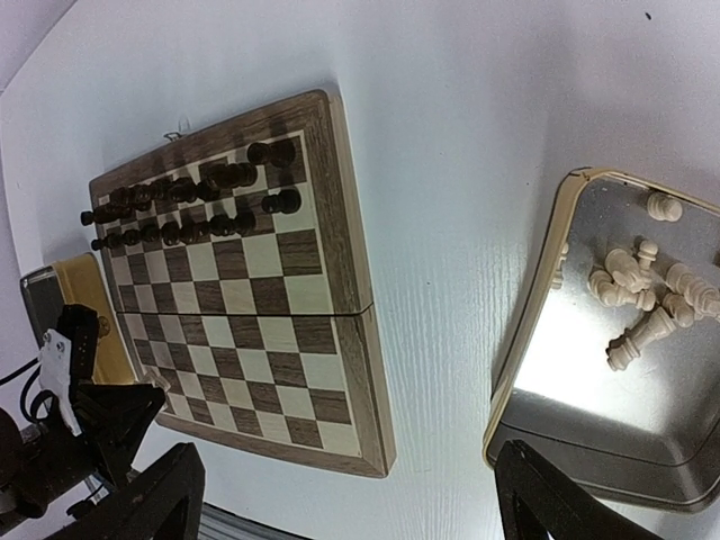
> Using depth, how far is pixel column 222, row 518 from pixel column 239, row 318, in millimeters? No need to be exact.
359 mm.
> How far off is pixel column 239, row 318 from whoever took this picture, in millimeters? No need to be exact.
289 mm.
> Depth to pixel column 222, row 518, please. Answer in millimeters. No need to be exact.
445 mm.
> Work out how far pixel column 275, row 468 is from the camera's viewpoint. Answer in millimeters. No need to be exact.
362 mm.
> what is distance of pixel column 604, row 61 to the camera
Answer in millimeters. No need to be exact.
169 mm.
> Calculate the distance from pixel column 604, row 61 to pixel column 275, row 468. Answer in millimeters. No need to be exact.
443 mm.
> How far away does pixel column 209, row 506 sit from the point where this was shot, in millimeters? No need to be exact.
455 mm.
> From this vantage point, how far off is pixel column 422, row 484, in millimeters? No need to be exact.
294 mm.
